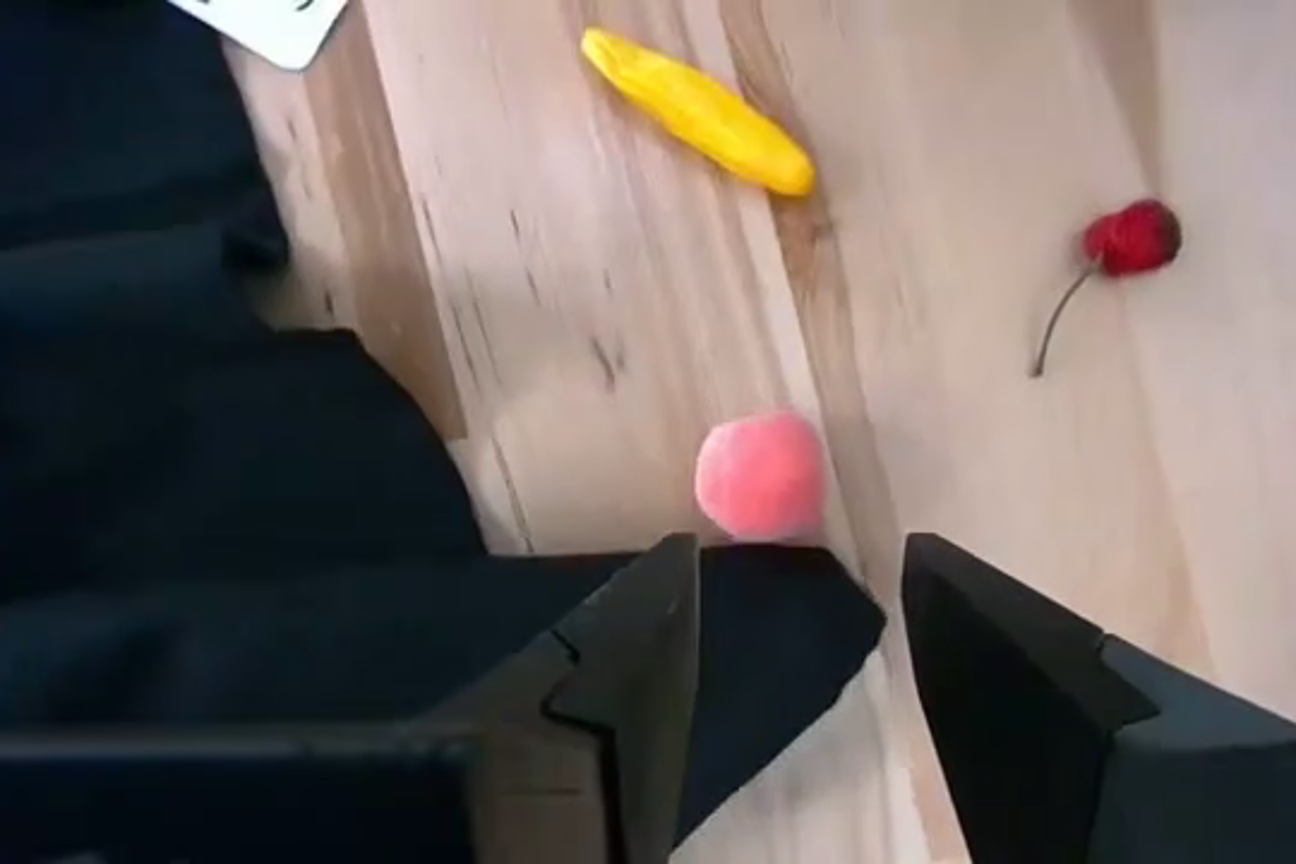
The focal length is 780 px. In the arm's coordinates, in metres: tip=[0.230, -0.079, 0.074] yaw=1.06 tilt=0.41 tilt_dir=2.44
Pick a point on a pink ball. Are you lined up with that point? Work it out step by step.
Pink ball: at (764, 454)
Where the gripper would land: (763, 535)
Offset right in the image ≈ 0.000 m
Offset up in the image ≈ 0.020 m
Image right, in the arm's axes = (cos(yaw), sin(yaw)) = (cos(1.06), sin(1.06)) = (0.489, 0.872)
Image up, in the arm's axes = (-sin(yaw), cos(yaw)) = (-0.872, 0.489)
Move = offset right · image right + offset up · image up = 0.000 · (0.489, 0.872) + 0.020 · (-0.872, 0.489) = (-0.017, 0.010) m
Target = tip + move = (0.230, -0.079) + (-0.017, 0.010) = (0.213, -0.069) m
Distance to move = √((-0.017)² + 0.010²) = 0.01972 m
Lined up (within 0.02 m)? 0.01972 < 0.02, so yes
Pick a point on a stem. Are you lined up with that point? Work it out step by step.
Stem: at (1035, 373)
Where the gripper would land: (763, 535)
Offset right in the image ≈ 0.076 m
Offset up in the image ≈ 0.043 m
Image right, in the arm's axes = (cos(yaw), sin(yaw)) = (cos(1.06), sin(1.06)) = (0.489, 0.872)
Image up, in the arm's axes = (-sin(yaw), cos(yaw)) = (-0.872, 0.489)
Move = offset right · image right + offset up · image up = 0.076 · (0.489, 0.872) + 0.043 · (-0.872, 0.489) = (0.000, 0.087) m
Target = tip + move = (0.230, -0.079) + (0.000, 0.087) = (0.230, 0.008) m
Distance to move = √(0.000² + 0.087²) = 0.087 m
Lined up (within 0.02 m)? 0.087 ≥ 0.02, so no
